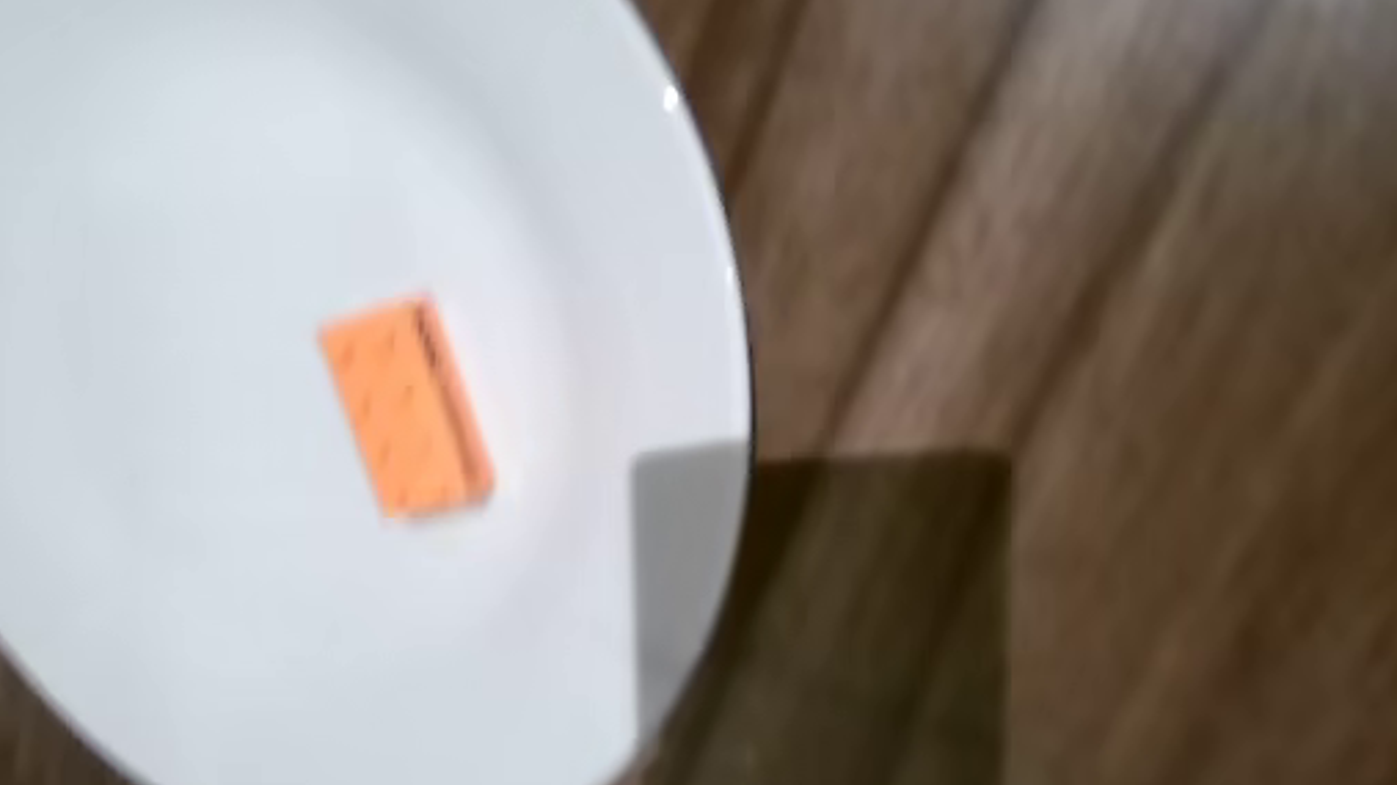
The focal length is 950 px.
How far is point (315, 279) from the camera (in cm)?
17.3
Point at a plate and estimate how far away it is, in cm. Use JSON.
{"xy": [111, 100], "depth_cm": 18.1}
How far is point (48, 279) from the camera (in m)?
0.198
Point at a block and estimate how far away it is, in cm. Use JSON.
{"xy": [406, 411], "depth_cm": 15.9}
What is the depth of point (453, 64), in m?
0.147
